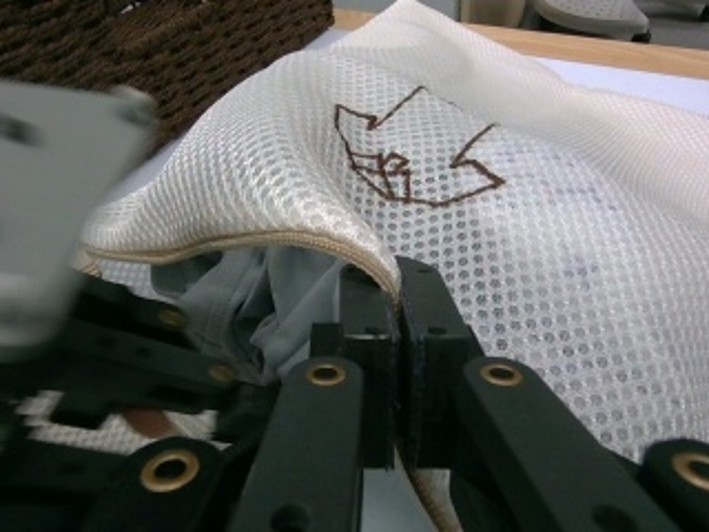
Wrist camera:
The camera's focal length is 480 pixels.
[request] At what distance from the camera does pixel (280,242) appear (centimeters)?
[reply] 11.0 cm
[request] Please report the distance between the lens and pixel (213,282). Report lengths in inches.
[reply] 5.6 in
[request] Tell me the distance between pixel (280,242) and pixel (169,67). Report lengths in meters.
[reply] 0.261 m
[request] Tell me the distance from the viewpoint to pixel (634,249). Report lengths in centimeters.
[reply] 15.4 cm
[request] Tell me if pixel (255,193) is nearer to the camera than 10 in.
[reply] yes
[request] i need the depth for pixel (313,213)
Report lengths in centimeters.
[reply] 10.3 cm
